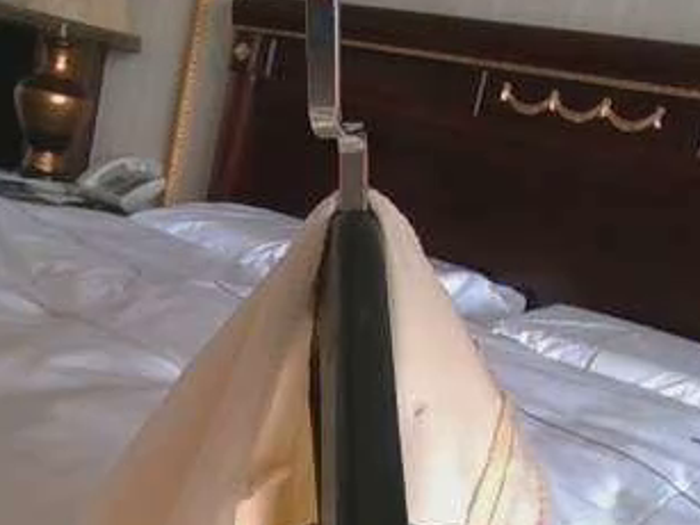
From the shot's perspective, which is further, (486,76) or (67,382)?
(486,76)

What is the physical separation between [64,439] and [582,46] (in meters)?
1.422

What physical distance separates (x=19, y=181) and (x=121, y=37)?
1.615ft

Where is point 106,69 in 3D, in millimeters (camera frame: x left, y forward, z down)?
(745, 2775, -585)

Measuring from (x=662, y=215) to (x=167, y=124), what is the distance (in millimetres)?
1449

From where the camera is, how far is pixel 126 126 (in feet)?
8.940

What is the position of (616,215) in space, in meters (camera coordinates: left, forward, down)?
(-0.523, 1.803, -0.089)

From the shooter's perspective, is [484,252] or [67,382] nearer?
[67,382]

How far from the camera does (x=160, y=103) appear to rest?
8.649 ft

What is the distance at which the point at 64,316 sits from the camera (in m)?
1.126

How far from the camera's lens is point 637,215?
177.9 cm

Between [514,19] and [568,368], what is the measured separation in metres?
1.051

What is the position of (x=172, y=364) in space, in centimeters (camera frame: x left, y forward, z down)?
(20.4, 102.1, 11.7)

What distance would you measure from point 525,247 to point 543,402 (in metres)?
0.963

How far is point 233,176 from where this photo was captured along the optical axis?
238.0cm

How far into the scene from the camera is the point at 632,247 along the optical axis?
1785 millimetres

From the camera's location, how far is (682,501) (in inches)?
32.23

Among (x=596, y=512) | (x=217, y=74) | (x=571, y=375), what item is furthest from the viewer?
(x=217, y=74)

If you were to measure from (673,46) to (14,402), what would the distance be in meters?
1.413

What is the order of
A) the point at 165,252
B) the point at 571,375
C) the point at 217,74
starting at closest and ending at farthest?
the point at 571,375 < the point at 165,252 < the point at 217,74

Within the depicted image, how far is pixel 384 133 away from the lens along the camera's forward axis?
2121 mm

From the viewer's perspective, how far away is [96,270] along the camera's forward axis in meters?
1.239
